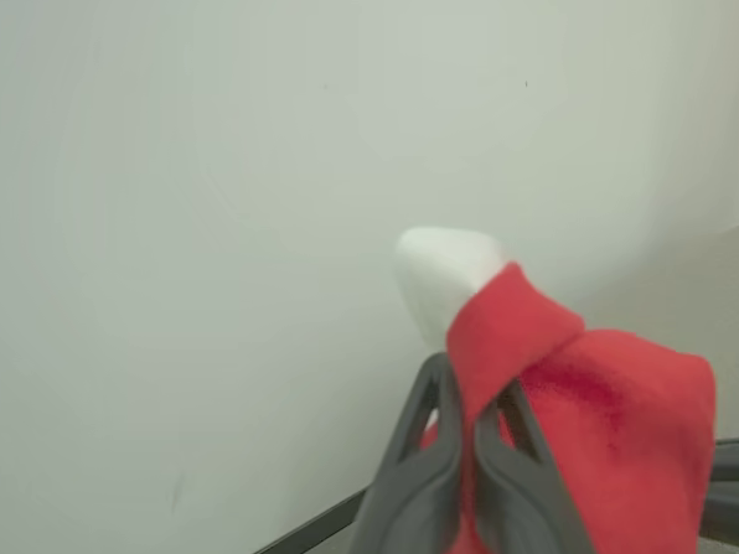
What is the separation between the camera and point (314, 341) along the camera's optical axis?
2.687ft

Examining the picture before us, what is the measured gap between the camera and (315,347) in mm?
824

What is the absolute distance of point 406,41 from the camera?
77.4 centimetres

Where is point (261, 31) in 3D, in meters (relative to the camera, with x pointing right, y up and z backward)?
(-0.111, 0.257, -0.668)

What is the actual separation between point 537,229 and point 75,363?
0.711 m

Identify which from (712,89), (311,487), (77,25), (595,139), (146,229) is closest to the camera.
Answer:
(77,25)

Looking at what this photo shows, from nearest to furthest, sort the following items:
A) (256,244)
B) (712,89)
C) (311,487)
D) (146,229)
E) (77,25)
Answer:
1. (77,25)
2. (146,229)
3. (256,244)
4. (311,487)
5. (712,89)

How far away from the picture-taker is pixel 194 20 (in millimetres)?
631

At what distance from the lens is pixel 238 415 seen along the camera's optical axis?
784 millimetres

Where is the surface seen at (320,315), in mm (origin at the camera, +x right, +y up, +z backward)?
(-61, -51, -815)

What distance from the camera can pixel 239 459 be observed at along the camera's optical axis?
80.1 centimetres

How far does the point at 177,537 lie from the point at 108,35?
0.566 m

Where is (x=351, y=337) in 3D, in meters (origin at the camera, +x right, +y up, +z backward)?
(-0.023, -0.085, -0.856)

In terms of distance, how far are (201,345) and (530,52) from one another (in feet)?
2.048

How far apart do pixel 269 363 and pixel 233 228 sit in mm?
181

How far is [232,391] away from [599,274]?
770 millimetres

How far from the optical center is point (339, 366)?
2.808 ft

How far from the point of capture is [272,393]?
80.3 cm

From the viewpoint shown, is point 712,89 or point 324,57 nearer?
point 324,57

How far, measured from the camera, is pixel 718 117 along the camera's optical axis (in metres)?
1.319

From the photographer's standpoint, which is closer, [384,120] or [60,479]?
[60,479]

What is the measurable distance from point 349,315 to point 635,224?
0.724m

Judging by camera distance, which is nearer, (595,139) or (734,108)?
(595,139)
